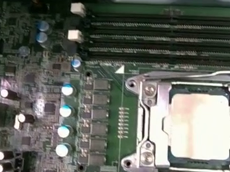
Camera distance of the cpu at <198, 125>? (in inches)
6.8 in
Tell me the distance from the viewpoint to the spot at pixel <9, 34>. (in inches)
8.0 in
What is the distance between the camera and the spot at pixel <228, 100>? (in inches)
7.0 in
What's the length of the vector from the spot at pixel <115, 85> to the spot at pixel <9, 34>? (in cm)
9.0 cm
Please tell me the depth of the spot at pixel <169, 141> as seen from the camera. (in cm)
17.5 cm
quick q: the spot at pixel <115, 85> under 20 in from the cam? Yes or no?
Yes
